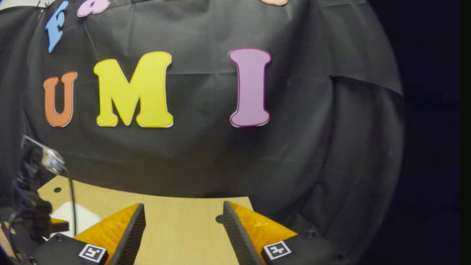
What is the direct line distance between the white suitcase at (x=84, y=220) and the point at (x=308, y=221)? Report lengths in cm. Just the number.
116.5

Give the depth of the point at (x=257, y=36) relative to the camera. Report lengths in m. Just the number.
0.645

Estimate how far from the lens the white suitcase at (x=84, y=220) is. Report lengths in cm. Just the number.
48.0

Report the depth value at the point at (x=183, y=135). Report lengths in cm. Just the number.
66.7

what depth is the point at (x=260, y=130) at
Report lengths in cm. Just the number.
74.2

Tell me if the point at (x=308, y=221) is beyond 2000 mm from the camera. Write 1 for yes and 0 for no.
0

